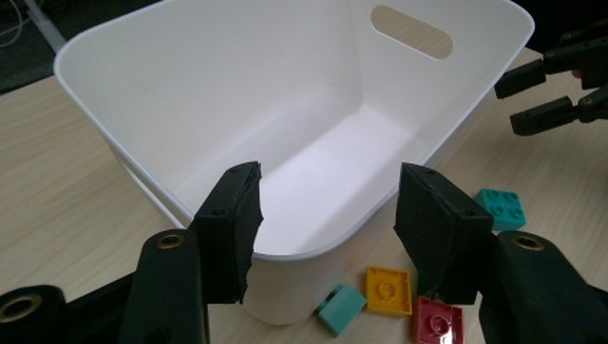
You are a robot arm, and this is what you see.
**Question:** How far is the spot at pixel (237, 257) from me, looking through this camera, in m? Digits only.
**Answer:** 0.078

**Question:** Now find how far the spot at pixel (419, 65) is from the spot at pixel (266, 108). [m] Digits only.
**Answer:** 0.156

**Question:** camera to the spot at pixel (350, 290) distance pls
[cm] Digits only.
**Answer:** 22.4

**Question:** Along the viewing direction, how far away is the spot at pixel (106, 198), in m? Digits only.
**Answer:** 0.276

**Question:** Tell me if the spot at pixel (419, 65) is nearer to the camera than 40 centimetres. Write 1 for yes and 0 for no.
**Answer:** 1

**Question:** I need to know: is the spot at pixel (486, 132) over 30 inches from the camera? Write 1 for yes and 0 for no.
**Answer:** 0

